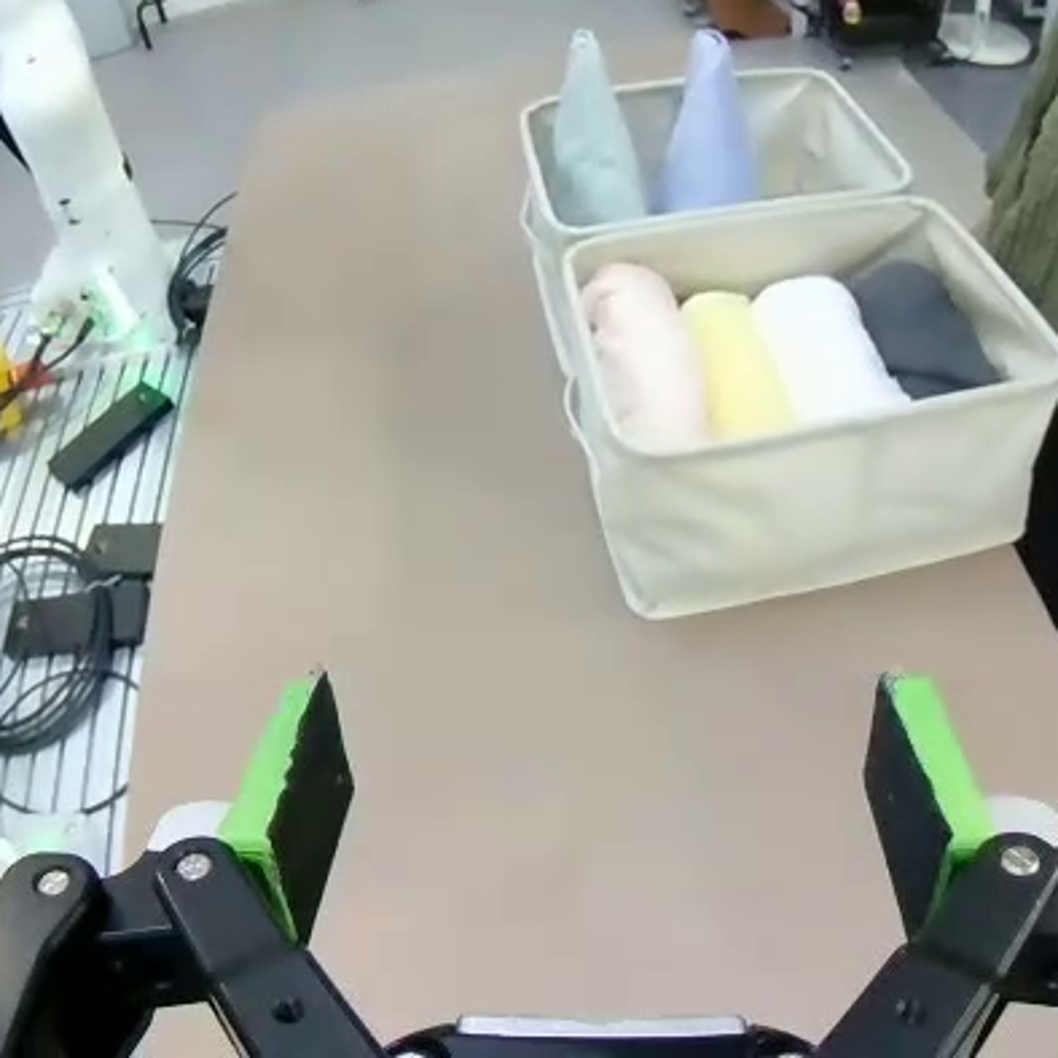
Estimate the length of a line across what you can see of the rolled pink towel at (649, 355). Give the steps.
True span ≈ 6.5 cm
Edges: (597, 370), (691, 345)
Span in the image = √((691 − 597)² + (370 − 345)²) = 97 px
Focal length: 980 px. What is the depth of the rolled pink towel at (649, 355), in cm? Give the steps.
Distance = focal length × true span / span in the image = 980 × 6.5 / 97 = 65.7 cm
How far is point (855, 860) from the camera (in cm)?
48.6
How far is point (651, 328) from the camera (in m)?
0.63
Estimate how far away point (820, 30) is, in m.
3.23
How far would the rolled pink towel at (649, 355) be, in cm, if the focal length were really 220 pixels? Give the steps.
Distance = focal length × true span / span in the image = 220 × 6.5 / 97 = 14.7 cm
